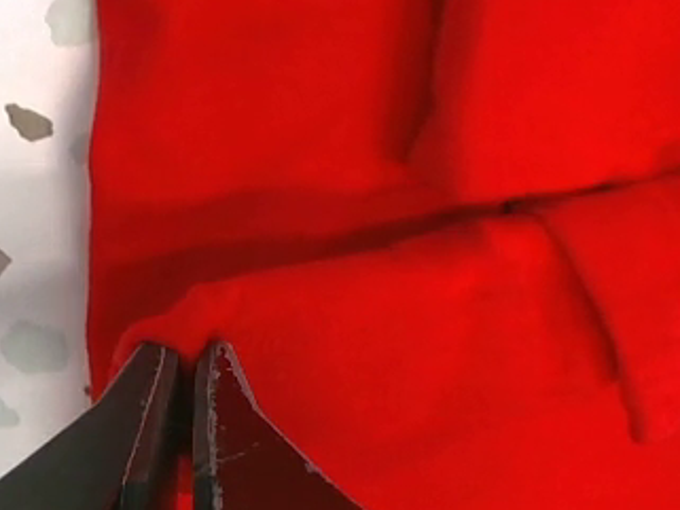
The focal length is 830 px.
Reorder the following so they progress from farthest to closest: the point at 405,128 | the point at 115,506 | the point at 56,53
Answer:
1. the point at 405,128
2. the point at 56,53
3. the point at 115,506

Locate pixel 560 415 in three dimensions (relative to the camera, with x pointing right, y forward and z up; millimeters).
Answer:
(57, 229, -42)

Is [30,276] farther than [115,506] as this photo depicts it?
Yes

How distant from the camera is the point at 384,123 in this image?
7.33 inches

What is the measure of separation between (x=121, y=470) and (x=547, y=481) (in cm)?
17.5

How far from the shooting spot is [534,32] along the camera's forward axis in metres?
0.180

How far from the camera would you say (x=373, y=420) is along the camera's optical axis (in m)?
0.181

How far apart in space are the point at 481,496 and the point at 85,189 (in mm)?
130

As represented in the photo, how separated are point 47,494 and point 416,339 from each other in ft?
0.369

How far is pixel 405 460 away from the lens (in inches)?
7.81

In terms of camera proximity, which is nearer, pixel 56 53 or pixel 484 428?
pixel 56 53

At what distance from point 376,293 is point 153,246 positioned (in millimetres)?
47

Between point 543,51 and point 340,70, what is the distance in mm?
45

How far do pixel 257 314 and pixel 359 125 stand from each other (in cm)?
5.1

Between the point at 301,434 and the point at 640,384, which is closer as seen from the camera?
the point at 301,434

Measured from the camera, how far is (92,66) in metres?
0.161

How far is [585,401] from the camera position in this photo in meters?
0.230

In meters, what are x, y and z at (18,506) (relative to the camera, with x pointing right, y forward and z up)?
(-0.030, 0.074, -0.023)

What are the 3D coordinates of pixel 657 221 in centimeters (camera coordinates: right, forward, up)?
(7.6, 21.1, 0.8)

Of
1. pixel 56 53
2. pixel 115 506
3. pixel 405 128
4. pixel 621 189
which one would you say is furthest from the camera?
pixel 621 189

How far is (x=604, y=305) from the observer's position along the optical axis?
0.652 feet

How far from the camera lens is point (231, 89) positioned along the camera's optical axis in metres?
0.164

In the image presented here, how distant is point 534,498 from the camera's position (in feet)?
0.775
